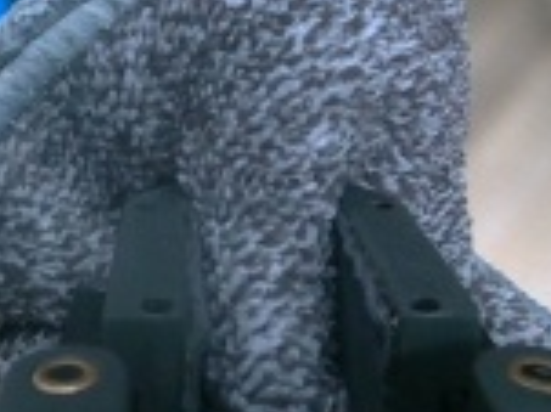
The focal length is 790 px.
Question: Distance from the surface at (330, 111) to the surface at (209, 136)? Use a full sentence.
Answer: The surface at (209, 136) and the surface at (330, 111) are 0.015 m apart.

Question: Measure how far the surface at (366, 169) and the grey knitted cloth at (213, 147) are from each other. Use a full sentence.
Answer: In the real scene, the surface at (366, 169) and the grey knitted cloth at (213, 147) are separated by 0.020 m, point to point.

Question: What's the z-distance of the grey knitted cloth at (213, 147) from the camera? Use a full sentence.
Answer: The estimated depth of the grey knitted cloth at (213, 147) from the camera is 0.091 m.

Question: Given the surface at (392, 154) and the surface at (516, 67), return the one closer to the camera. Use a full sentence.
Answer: Between the surface at (392, 154) and the surface at (516, 67), the lens is nearest to the surface at (392, 154).

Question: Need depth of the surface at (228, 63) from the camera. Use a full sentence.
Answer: Measured from the camera, the surface at (228, 63) is 0.091 m away.

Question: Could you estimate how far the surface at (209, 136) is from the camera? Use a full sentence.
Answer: Along the camera's viewing axis, the surface at (209, 136) is 0.091 m out.

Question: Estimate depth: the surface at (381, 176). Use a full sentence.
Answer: As far as I can tell, the surface at (381, 176) is 0.100 m from the camera.

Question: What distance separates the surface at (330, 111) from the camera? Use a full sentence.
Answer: The photo places the surface at (330, 111) at a depth of 0.094 m.

